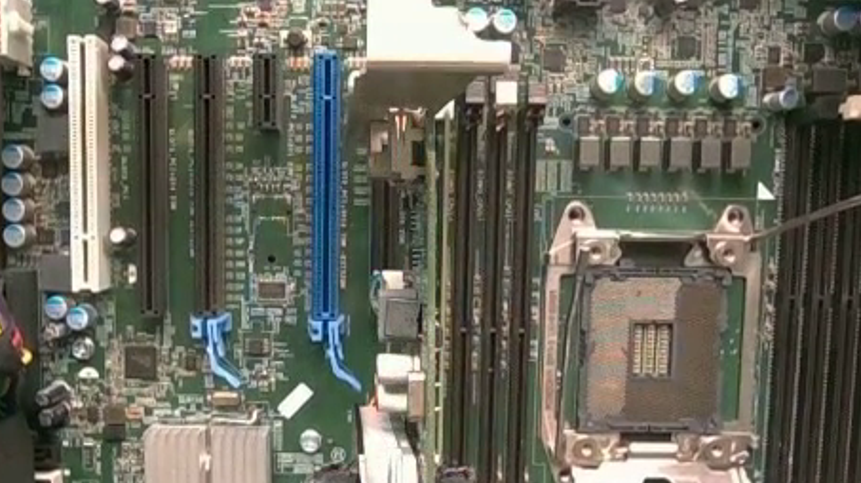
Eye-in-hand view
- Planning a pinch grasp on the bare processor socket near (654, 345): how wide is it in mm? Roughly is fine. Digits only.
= 77
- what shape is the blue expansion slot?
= it's a long, narrow rectangle.
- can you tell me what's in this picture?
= it's a close view of a green computer motherboard with an empty processor socket on the right, several long expansion slots on the left, and dark memory slots on both sides of the socket.
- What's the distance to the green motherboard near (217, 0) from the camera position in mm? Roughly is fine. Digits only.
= 259
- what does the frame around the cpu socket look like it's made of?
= it looks like it's made of silvery metal.
